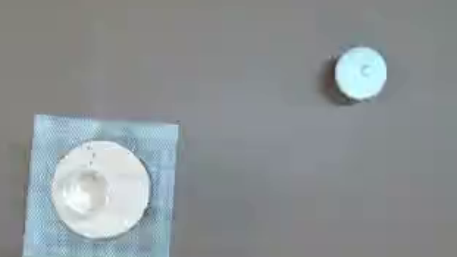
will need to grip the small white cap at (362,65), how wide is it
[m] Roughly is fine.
Around 0.05 m across.

